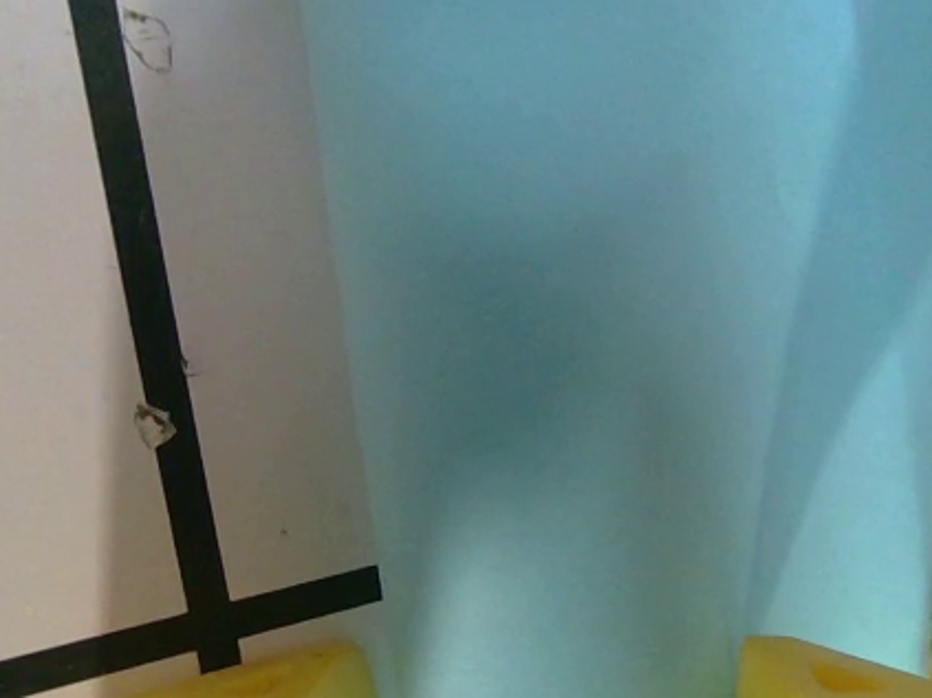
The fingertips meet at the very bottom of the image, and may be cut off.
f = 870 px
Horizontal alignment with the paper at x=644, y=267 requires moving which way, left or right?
Right

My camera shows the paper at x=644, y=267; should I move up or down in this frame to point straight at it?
Up

